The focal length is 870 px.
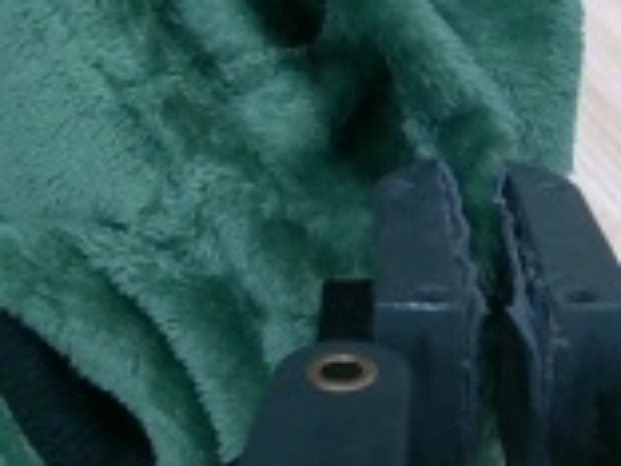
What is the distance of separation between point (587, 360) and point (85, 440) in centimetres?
7.2

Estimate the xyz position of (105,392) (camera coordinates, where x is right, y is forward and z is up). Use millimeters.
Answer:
(-26, 117, -20)

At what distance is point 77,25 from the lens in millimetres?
125

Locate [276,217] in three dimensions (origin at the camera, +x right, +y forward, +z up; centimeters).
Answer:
(-0.4, 10.8, 0.2)

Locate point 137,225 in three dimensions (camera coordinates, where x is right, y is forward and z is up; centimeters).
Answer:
(-2.2, 11.6, 0.1)

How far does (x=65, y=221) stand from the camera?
12.2 centimetres

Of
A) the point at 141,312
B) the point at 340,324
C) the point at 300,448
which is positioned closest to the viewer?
the point at 300,448

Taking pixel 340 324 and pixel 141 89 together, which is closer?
pixel 340 324

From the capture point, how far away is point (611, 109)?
220mm

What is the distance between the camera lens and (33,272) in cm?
11.3

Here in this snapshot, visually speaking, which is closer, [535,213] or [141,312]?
[535,213]

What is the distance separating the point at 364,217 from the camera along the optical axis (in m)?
0.113

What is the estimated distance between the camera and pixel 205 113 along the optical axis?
4.69 inches

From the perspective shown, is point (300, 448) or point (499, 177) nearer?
point (300, 448)

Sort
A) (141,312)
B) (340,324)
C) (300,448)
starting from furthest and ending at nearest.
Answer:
(141,312), (340,324), (300,448)

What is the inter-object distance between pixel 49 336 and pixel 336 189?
4.0 centimetres

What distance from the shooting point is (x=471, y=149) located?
0.104m

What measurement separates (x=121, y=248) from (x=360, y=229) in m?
0.030

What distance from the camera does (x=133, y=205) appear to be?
0.383ft

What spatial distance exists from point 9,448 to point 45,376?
0.111ft

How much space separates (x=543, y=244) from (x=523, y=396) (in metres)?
0.015

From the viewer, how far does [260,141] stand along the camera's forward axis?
0.118m
